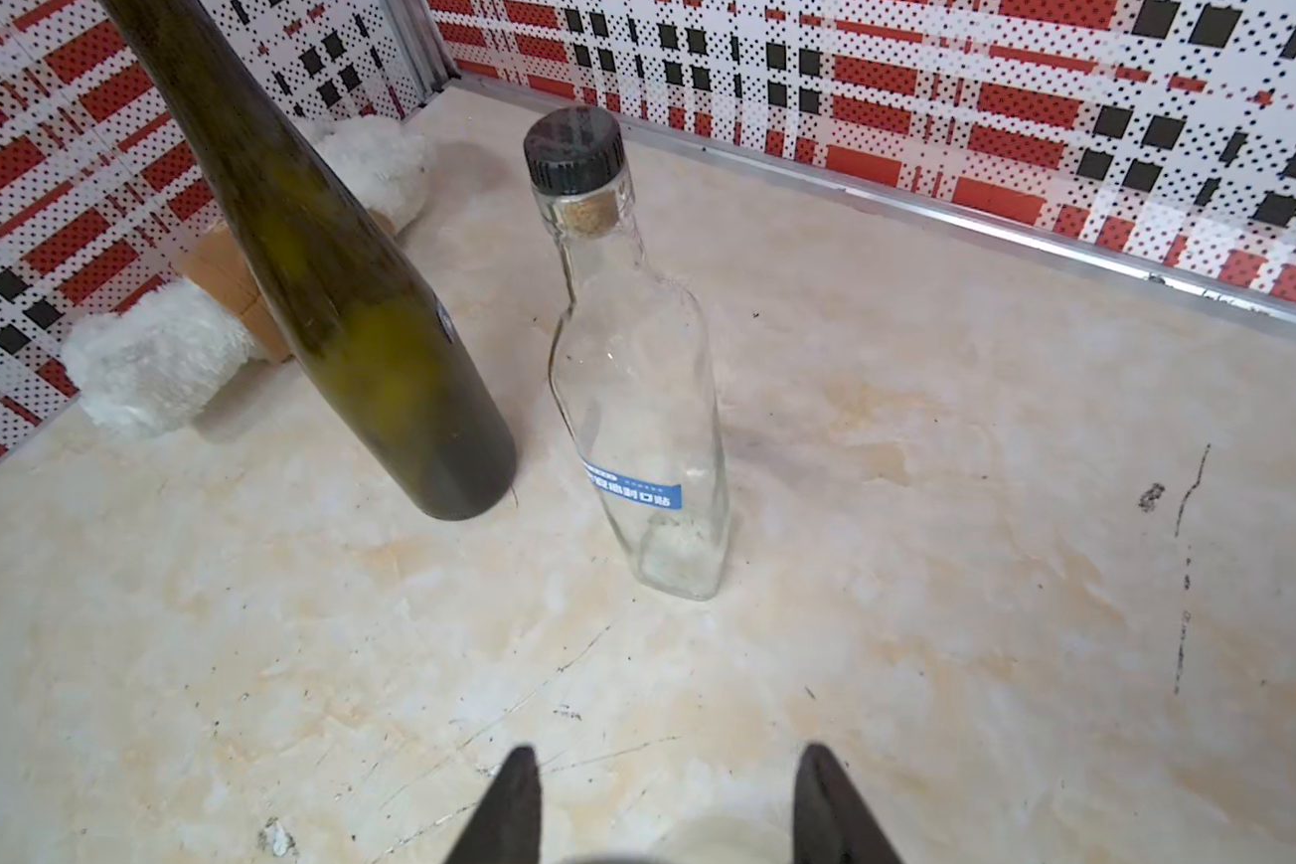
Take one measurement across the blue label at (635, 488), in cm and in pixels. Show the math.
Physical size ≈ 4.3 cm
Edge pixels: (589, 477), (683, 501)
Size in the image = √((683 − 589)² + (501 − 477)²) = 97 px
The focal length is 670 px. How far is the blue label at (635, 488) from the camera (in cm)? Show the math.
Distance from the camera = focal length × physical size ÷ size in the image = 670 × 4.3 ÷ 97 = 29.7 cm
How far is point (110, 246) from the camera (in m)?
0.621
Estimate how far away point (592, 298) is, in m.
0.228
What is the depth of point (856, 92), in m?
0.553
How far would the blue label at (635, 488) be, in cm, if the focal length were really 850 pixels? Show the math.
Distance from the camera = focal length × physical size ÷ size in the image = 850 × 4.3 ÷ 97 = 37.7 cm
